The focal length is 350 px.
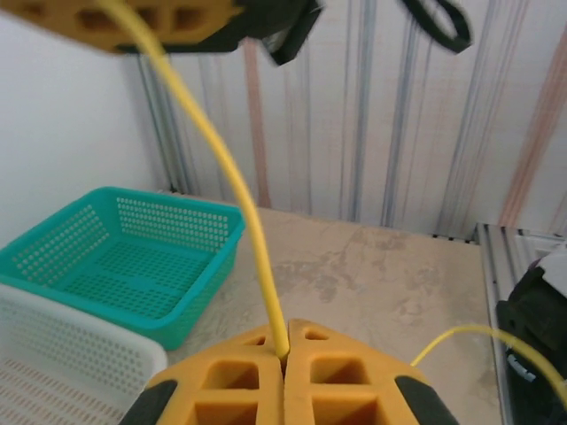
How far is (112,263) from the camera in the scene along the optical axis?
0.66 m

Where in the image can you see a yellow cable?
(235, 186)

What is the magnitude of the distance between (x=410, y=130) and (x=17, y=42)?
699 mm

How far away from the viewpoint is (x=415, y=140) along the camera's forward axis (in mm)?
655

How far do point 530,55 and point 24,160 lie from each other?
2.813ft

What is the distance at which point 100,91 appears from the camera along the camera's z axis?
28.87 inches

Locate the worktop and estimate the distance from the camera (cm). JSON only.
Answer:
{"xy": [372, 283], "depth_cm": 58.0}

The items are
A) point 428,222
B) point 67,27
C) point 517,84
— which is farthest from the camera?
point 428,222

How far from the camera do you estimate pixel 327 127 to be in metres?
0.71

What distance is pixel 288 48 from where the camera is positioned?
143 millimetres

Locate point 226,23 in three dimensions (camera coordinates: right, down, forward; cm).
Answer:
(-1.6, -5.5, 10.1)

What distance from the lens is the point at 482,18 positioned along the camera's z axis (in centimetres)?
52.3

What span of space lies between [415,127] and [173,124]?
551mm

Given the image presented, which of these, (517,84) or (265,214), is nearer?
(517,84)

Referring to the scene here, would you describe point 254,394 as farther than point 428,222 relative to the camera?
No

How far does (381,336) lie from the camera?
0.49 m

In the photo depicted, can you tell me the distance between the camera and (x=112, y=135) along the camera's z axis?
777mm

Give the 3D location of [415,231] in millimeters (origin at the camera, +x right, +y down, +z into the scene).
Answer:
(299, 47, 757)

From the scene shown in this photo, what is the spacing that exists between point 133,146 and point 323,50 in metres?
0.51
